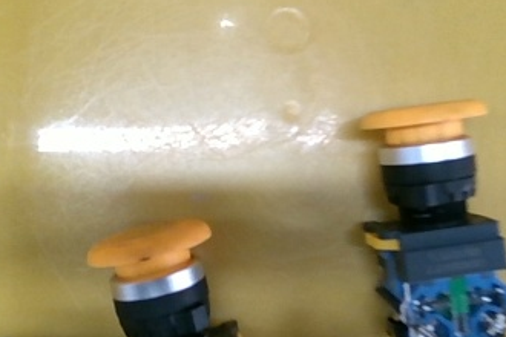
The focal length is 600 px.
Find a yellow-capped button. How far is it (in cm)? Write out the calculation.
Location: (147, 251)
Opposite edges: (90, 264), (204, 241)
Apparent size = sqrt((204 - 90)^2 + (264 - 241)^2) = 116 px
Real size: about 3.6 cm
Distance from the camera = focal length * real size / apparent size = 600 * 3.6 / 116 = 18.6 cm
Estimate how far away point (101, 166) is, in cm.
20.5
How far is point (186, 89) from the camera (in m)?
0.21
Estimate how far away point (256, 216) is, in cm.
20.7
